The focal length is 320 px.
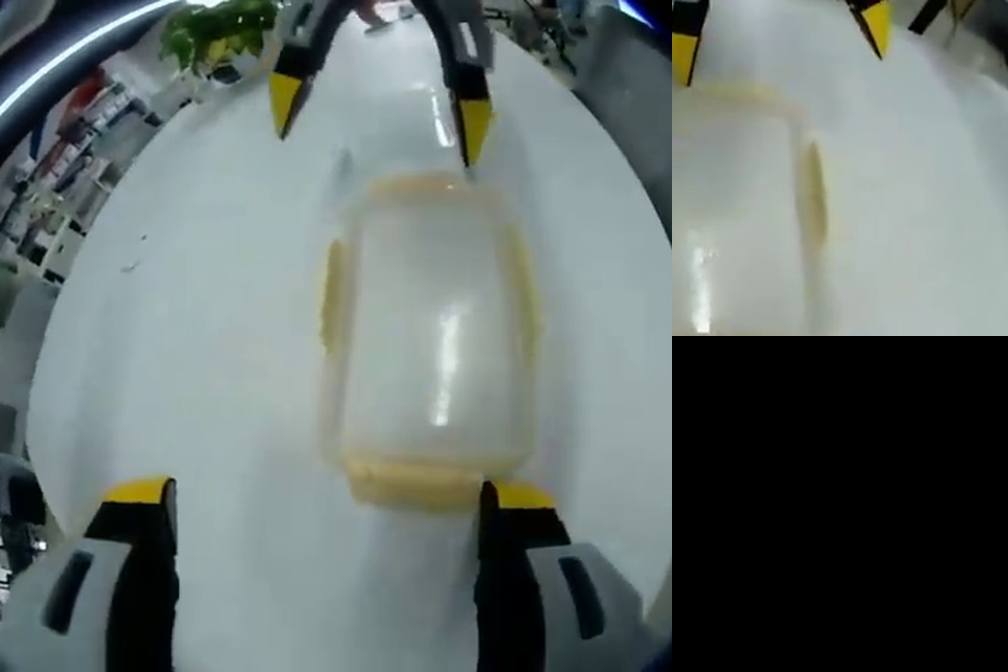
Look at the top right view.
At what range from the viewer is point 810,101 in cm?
26.5

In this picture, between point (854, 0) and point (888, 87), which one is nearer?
point (854, 0)

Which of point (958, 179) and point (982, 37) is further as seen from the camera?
point (982, 37)

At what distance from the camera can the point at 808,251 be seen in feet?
0.603

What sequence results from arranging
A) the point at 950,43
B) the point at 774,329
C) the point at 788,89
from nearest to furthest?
the point at 774,329 → the point at 788,89 → the point at 950,43

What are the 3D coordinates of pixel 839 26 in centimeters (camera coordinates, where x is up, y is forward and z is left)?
(18.0, 38.4, -0.4)

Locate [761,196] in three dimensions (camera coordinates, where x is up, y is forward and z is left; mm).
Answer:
(-17, 191, 47)

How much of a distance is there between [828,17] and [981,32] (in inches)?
192.18

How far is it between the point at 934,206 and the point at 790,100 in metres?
0.145

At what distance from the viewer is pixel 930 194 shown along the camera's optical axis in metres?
0.268

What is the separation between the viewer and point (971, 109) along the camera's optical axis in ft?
1.397

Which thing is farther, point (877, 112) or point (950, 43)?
point (950, 43)

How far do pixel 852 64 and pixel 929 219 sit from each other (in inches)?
7.13

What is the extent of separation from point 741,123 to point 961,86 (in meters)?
0.362

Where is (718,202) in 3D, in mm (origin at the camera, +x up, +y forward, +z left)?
(-19, 176, 69)

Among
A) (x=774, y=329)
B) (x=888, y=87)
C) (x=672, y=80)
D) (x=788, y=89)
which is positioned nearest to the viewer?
(x=774, y=329)

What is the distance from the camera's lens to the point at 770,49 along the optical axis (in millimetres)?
289

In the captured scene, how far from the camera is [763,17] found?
0.322 m

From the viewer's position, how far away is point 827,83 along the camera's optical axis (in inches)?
11.53

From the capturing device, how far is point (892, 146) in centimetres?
28.1

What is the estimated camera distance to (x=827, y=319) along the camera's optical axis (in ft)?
0.537

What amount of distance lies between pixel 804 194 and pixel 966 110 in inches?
11.71

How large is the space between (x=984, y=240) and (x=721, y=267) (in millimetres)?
228
